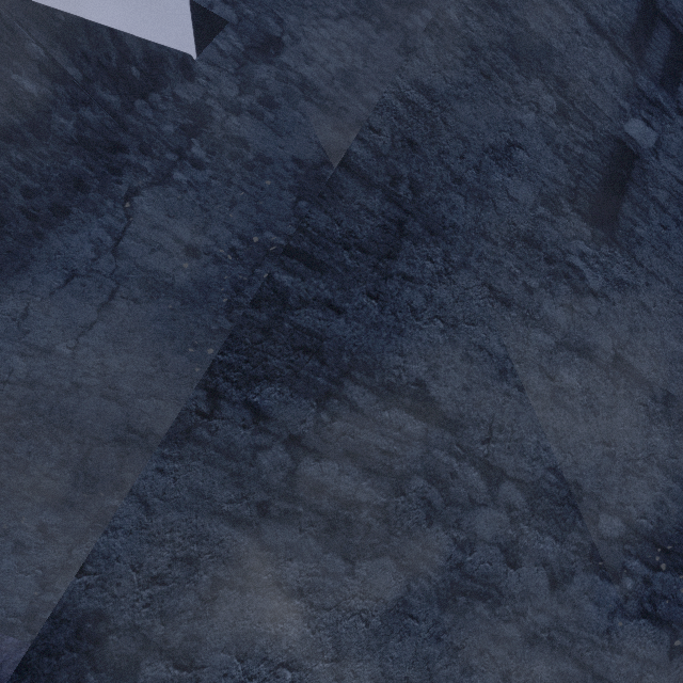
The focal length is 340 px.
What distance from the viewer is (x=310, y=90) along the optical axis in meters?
4.76

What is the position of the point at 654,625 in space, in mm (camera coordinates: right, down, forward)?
(1908, 1732, 2080)

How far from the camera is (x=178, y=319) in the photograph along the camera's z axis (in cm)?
385

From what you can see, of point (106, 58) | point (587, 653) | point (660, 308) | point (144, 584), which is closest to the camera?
point (144, 584)

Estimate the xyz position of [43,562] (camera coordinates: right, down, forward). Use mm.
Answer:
(-2794, 2074, 3199)

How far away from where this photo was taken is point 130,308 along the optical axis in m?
3.73

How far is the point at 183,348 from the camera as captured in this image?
12.5 ft

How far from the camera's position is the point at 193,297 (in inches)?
155

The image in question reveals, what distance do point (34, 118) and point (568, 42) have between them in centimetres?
483

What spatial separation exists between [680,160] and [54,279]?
5.88 metres

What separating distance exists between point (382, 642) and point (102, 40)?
18.7 feet

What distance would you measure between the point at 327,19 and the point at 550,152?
4.60 meters

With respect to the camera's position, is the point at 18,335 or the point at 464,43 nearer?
the point at 464,43

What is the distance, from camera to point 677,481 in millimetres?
2301

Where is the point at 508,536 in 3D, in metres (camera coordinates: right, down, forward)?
(0.91, 1.06, 1.87)

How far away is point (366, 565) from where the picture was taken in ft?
5.32

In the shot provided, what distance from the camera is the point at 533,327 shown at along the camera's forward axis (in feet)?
6.93

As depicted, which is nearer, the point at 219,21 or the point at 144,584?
the point at 144,584

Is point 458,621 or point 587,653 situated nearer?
point 458,621

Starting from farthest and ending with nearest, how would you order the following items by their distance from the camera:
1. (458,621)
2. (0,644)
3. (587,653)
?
1. (0,644)
2. (587,653)
3. (458,621)

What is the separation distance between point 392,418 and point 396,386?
166 millimetres

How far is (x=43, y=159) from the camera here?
3486mm

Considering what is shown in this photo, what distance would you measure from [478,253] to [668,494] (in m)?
2.05
